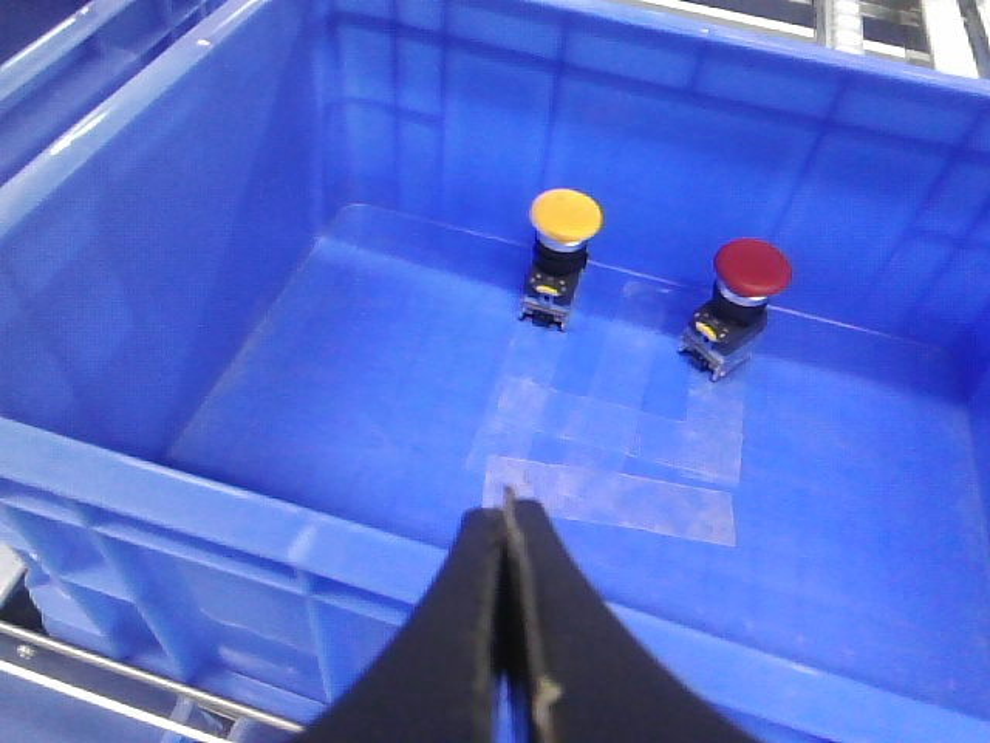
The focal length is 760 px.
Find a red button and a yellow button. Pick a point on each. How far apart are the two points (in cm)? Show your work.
Red button: pixel (751, 267), depth ≈ 39.1 cm
Yellow button: pixel (565, 215), depth ≈ 40.4 cm
Gap in the image plane ≈ 9.8 cm
Depth gap = 40.4 - 39.1 = 1.3 cm
Distance = √(gap in the image plane² + depth gap²) = √(9.8² + 1.3²) = 9.9 cm
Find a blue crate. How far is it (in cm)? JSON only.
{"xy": [269, 370], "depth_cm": 41.8}
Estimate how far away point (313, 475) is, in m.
0.38
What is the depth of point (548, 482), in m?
0.39
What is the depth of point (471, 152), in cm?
45.8
